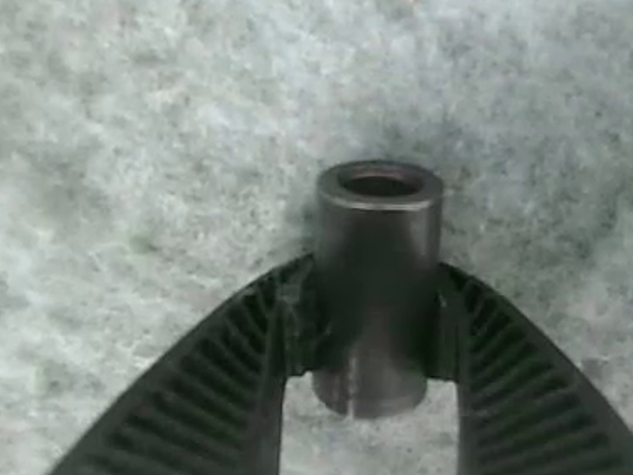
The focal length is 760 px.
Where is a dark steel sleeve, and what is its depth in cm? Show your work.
Pixel: (378, 222)
Opposite edges: (374, 417), (379, 160)
Size in pixels = sqrt((379 - 374)^2 + (417 - 160)^2) = 257 px
Physical size: about 3.7 cm
Distance from the camera = focal length * physical size / size in pixels = 760 * 3.7 / 257 = 10.9 cm
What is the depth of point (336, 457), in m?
0.130
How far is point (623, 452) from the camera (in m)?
0.085
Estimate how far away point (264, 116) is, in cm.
11.3
